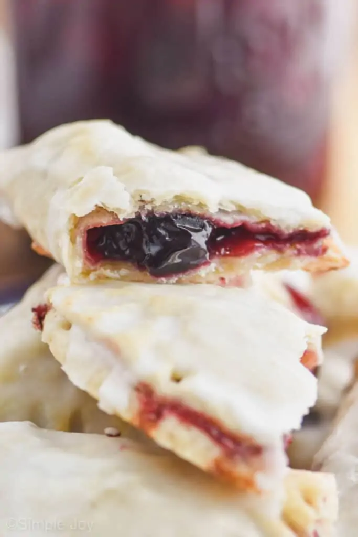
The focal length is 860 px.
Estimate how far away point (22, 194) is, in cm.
28.6
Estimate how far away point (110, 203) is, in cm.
23.5
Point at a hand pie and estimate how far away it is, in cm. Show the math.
Location: (191, 368)
Endpoints: (41, 306), (305, 413)
Apparent size = √((305 − 41)² + (413 − 306)²) = 285 px
True size ≈ 7.0 cm
Depth = focal length × true size / apparent size = 860 × 7.0 / 285 = 21.1 cm
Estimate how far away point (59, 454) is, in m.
0.221
